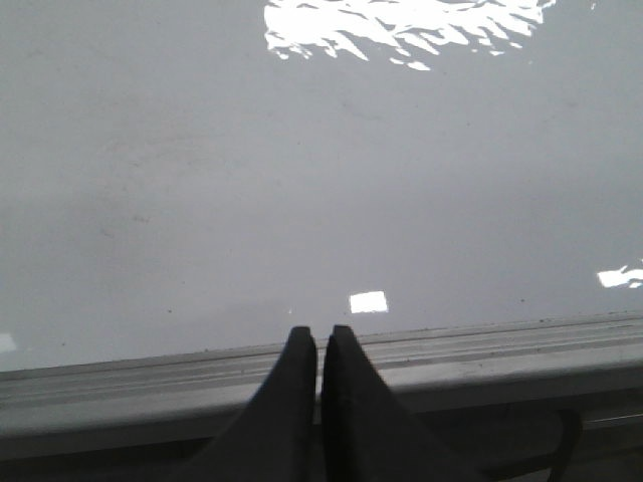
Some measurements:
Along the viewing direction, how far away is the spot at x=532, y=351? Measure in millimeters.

Approx. 184 millimeters.

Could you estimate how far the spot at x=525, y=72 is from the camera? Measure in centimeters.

Approx. 20.6 centimeters.

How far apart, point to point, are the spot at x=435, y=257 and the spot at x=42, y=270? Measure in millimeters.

Approx. 141 millimeters.

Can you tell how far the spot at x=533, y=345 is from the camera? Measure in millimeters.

Approx. 186 millimeters.

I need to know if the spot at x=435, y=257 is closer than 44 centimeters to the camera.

Yes.

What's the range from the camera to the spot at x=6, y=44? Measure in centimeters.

Approx. 18.2 centimeters.

